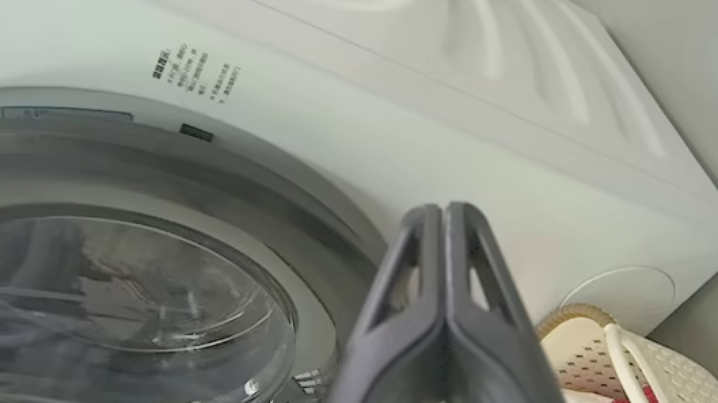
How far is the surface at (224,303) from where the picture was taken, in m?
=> 0.620 m
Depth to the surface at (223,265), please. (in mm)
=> 558 mm
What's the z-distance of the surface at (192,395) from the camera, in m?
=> 0.695 m
